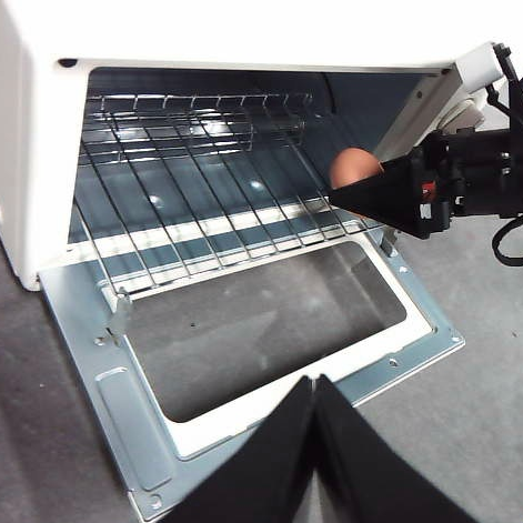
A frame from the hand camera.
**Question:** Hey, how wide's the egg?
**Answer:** 1.5 inches

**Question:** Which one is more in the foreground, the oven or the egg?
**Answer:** the oven

